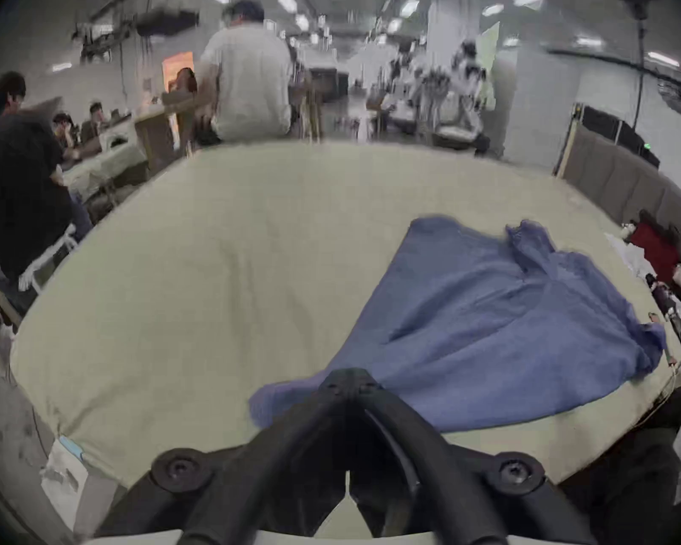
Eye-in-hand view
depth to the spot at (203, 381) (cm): 22.3
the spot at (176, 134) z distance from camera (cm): 198.9
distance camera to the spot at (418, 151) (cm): 89.0
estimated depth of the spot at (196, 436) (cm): 17.7
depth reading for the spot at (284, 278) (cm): 34.2
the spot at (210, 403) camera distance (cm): 20.6
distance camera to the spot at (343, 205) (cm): 50.2
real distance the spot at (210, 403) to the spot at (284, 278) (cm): 19.5
